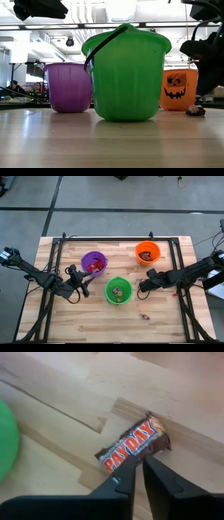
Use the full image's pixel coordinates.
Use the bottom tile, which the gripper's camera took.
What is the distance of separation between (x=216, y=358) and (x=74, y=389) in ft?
0.486

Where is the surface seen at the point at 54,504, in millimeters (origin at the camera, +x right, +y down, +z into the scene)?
(-13, 15, 37)

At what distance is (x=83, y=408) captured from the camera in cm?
18.0

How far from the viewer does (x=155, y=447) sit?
0.458 feet

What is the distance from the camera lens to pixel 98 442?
0.559 feet

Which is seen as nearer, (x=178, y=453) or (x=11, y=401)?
(x=178, y=453)

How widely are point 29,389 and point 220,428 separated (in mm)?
217

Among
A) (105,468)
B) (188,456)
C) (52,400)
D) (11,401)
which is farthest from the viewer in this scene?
(11,401)

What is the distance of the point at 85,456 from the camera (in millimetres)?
174

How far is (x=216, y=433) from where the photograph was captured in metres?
0.134

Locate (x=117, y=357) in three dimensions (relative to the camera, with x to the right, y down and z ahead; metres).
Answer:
(0.007, -0.084, 0.171)

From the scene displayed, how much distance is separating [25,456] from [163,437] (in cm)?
16.2

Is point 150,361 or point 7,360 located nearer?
point 150,361

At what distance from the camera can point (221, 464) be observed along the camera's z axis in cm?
13.1

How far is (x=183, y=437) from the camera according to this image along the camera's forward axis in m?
0.143

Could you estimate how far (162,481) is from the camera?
67 millimetres

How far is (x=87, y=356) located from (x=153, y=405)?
0.095 meters
